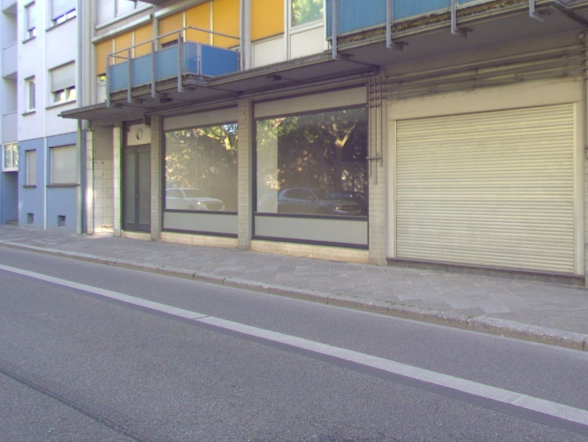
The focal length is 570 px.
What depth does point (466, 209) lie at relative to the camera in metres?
9.15

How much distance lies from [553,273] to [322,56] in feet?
17.2

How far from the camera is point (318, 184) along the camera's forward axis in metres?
20.3

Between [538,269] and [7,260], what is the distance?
1221 centimetres

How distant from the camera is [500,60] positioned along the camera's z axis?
840 cm

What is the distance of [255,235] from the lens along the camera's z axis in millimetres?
13285

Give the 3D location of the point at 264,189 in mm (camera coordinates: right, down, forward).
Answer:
(-669, -719, 13502)

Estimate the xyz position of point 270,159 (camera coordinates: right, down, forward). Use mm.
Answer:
(-515, -1408, 13582)

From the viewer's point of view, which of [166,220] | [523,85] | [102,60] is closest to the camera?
[523,85]

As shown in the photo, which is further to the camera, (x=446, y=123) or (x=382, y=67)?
(x=382, y=67)

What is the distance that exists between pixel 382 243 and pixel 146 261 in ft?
17.5

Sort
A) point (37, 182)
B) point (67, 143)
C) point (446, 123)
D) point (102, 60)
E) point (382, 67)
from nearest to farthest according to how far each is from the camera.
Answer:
1. point (446, 123)
2. point (382, 67)
3. point (102, 60)
4. point (67, 143)
5. point (37, 182)

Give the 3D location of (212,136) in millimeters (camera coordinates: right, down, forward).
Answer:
(-2371, -2422, 17135)

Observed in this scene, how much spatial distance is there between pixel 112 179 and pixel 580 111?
15.6 m

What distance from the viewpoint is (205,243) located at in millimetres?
14732

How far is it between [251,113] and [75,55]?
9.75 meters

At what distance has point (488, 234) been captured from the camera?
888 cm

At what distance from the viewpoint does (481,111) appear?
8.86m

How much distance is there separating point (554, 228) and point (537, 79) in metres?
2.15

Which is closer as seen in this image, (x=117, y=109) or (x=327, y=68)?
(x=327, y=68)

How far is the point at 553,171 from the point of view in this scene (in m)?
8.03

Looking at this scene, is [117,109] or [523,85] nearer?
[523,85]

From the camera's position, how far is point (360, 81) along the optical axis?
1064 centimetres
